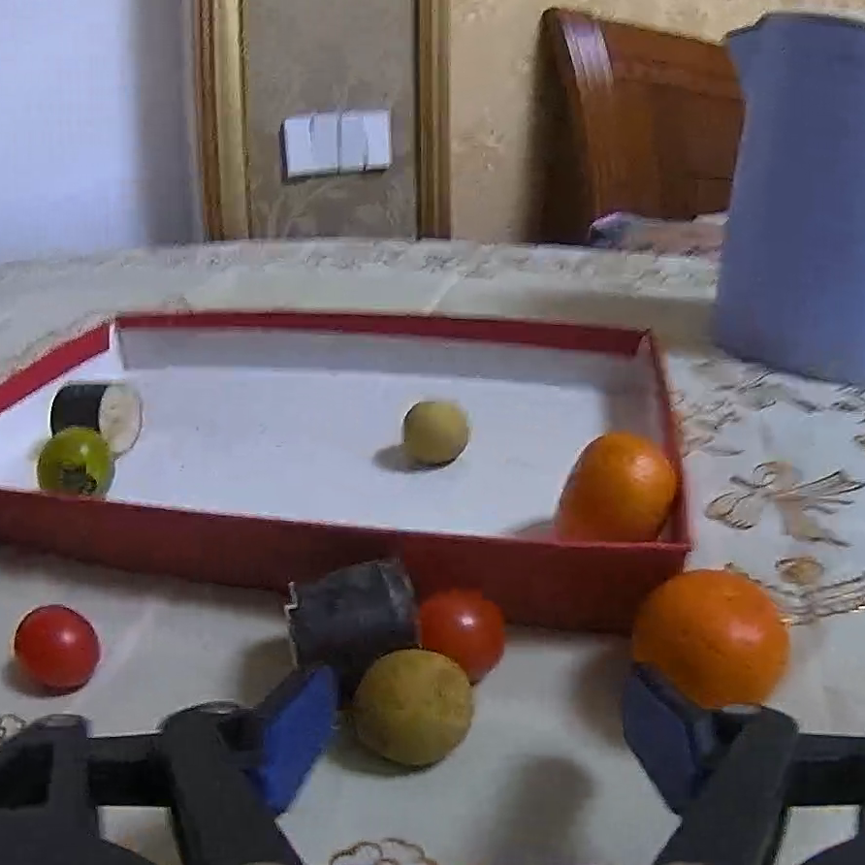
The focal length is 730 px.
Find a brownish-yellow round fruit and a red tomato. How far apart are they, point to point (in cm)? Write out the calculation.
Brownish-yellow round fruit: pixel (413, 704), depth ≈ 16.6 cm
Red tomato: pixel (462, 625), depth ≈ 18.9 cm
Difference across the image ≈ 1.9 cm
Depth difference = 18.9 − 16.6 = 2.3 cm
Distance = √(difference across the image² + depth difference²) = √(1.9² + 2.3²) = 3.0 cm
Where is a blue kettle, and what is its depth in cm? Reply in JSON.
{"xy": [834, 274], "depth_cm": 38.4}
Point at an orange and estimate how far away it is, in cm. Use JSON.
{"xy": [710, 629], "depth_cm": 17.2}
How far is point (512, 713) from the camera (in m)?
0.188
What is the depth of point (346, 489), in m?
0.287
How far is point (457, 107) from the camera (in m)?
1.136
